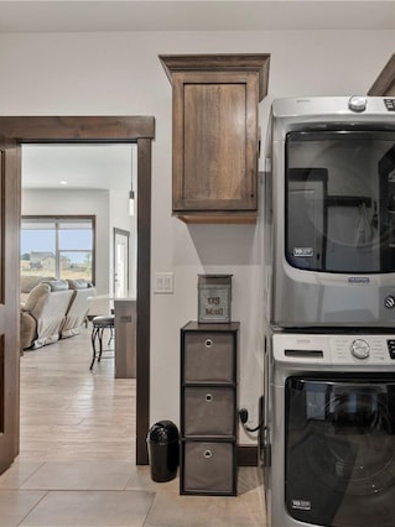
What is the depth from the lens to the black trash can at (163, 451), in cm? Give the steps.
Edge pixels: (162, 420), (164, 482)
Real size across the line of sight ≈ 35.5 cm
Size in pixels = √((164 − 162)² + (482 − 420)²) = 62 px
Focal length ≈ 410 px
Depth = focal length × real size ÷ size in pixels = 410 × 35.5 ÷ 62 = 234.8 cm
